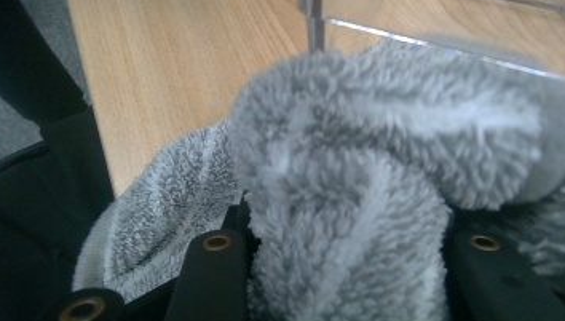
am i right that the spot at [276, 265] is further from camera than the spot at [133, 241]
no
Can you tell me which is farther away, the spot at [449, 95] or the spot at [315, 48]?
spot at [315, 48]
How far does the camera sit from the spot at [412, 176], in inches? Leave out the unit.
2.9
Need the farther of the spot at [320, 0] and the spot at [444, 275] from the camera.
spot at [320, 0]
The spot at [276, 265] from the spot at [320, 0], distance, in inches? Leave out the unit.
4.9
